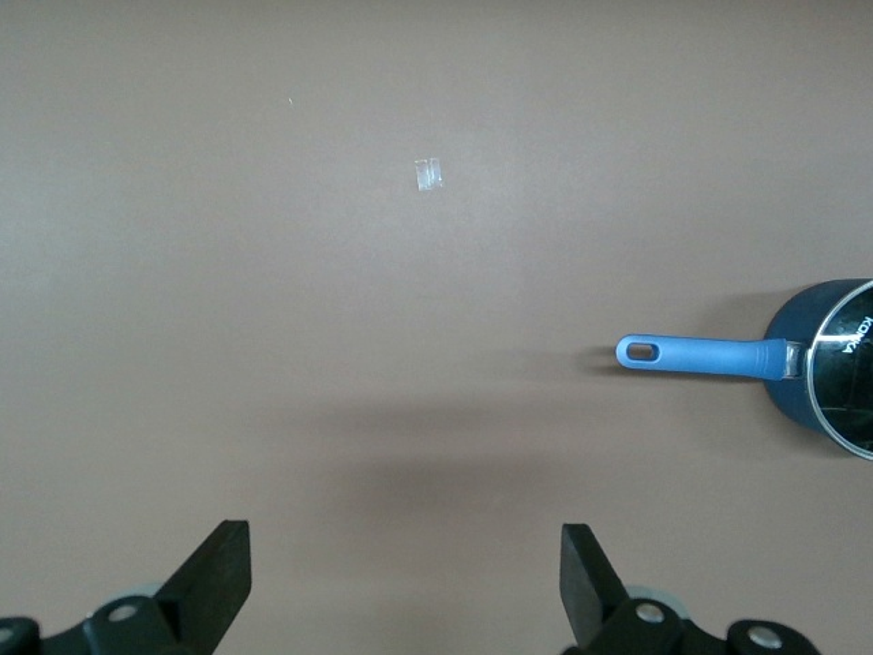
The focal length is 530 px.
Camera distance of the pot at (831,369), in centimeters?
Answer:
roughly 45.9 cm
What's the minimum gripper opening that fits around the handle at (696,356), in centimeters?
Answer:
roughly 3.1 cm
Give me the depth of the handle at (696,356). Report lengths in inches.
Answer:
roughly 17.8 in
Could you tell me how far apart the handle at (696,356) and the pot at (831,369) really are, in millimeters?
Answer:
roughly 124 mm
